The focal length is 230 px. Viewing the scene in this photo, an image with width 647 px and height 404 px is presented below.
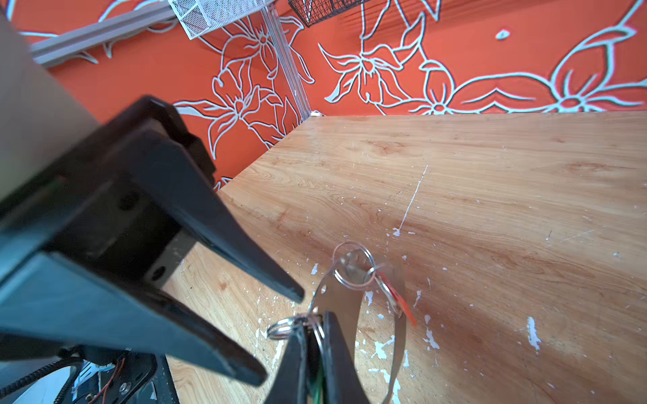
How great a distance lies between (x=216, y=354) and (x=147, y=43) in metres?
0.771

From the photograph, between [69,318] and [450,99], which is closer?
[69,318]

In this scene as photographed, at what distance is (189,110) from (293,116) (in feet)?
1.259

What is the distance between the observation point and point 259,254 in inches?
3.48

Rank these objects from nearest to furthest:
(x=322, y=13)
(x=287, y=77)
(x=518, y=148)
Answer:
1. (x=518, y=148)
2. (x=322, y=13)
3. (x=287, y=77)

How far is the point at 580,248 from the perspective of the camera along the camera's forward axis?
253 mm

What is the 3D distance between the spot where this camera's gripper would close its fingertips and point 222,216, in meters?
0.058

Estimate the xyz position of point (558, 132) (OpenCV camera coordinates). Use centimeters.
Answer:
(41.4, -10.3, 38.6)

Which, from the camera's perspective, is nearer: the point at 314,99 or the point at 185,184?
the point at 185,184

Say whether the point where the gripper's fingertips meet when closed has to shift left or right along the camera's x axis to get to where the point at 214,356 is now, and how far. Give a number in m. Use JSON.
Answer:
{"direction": "left", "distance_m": 0.034}

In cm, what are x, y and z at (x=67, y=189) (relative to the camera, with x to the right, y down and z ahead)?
(-8.6, -0.2, 7.8)

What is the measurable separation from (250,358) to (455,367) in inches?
9.22

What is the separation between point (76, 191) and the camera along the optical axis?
0.256 feet

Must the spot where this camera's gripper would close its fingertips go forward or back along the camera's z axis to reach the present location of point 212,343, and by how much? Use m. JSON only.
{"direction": "back", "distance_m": 0.020}

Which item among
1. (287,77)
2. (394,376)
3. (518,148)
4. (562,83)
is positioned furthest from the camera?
(287,77)

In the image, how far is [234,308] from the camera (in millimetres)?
363

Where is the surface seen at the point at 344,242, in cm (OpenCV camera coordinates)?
(4.6, 7.1, 37.8)

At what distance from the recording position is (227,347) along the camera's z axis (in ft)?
0.252

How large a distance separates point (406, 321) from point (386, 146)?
0.387 m

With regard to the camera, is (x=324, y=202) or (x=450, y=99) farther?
(x=450, y=99)

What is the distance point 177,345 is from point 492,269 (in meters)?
0.324

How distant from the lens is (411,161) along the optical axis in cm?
47.6

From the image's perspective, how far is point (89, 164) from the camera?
3.34 inches

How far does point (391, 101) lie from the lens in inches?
26.34

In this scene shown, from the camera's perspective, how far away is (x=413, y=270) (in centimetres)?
30.4

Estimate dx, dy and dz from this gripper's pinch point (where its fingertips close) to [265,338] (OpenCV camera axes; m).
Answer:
(-0.071, 0.129, 0.213)

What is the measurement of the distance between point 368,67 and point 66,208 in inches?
28.23
